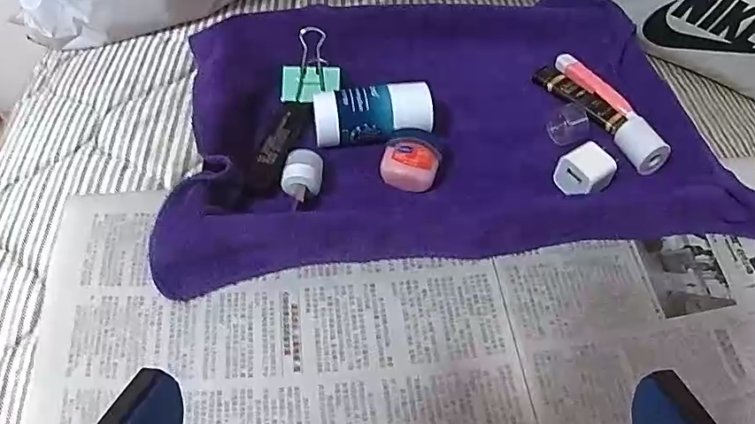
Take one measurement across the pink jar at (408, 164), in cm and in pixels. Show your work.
Actual span ≈ 3.5 cm
Endpoints: (382, 158), (438, 172)
Apparent span = √((438 - 382)² + (172 - 158)²) = 58 px
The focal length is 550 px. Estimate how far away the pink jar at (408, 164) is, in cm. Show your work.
Depth = focal length × actual span / apparent span = 550 × 3.5 / 58 = 33.2 cm
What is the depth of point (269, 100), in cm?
37.8
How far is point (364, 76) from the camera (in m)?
0.41
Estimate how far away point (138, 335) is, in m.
0.27
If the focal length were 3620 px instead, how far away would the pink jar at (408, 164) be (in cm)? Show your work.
Depth = focal length × actual span / apparent span = 3620 × 3.5 / 58 = 218.4 cm
